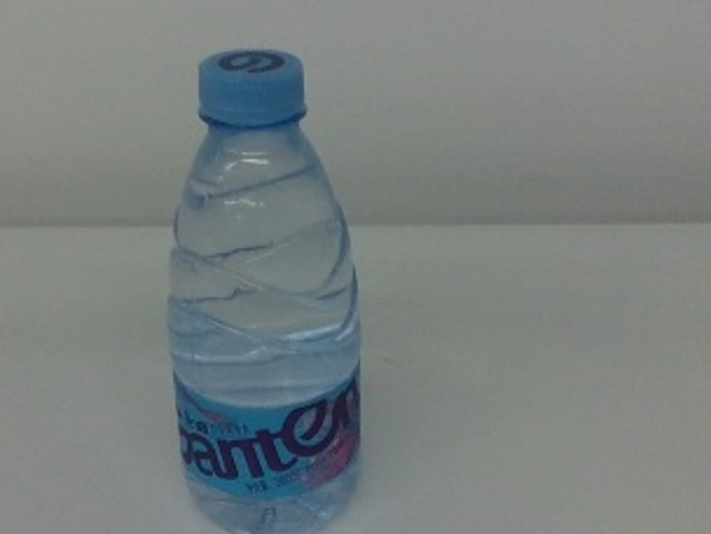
Checking: how far is the point at (x=314, y=329) from my camera right now? Round it.
Roughly 32 centimetres
nearer the camera? the point at (x=291, y=415) or the point at (x=326, y=52)
The point at (x=291, y=415)
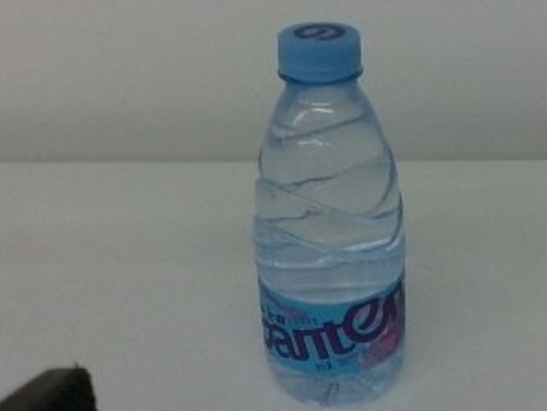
Checking: how far is the point at (x=218, y=223) from my camera right now? Round it.
Roughly 52 centimetres
nearer the camera? the point at (x=164, y=343) or the point at (x=400, y=56)
The point at (x=164, y=343)
